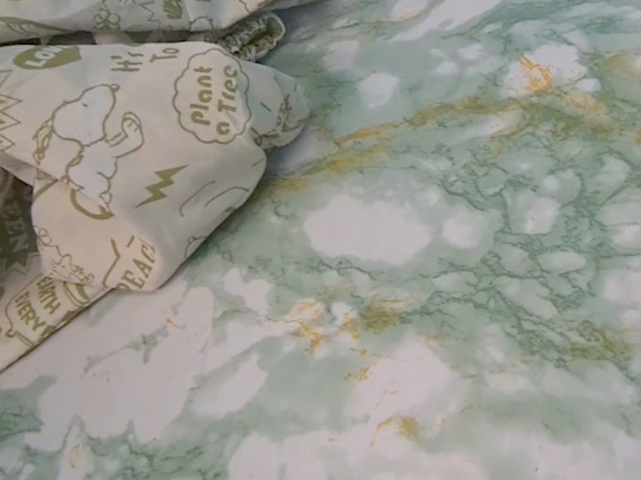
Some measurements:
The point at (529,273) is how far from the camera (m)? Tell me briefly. It's about 0.285 m away.
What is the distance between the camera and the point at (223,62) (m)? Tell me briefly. I'd estimate 0.384 m.
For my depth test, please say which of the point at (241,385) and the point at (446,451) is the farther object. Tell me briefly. The point at (241,385) is the more distant one.
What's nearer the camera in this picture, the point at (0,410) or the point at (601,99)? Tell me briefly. That's the point at (601,99).
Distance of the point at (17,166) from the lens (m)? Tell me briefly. 0.429 m.
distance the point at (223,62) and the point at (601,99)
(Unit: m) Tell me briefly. 0.207 m or so.
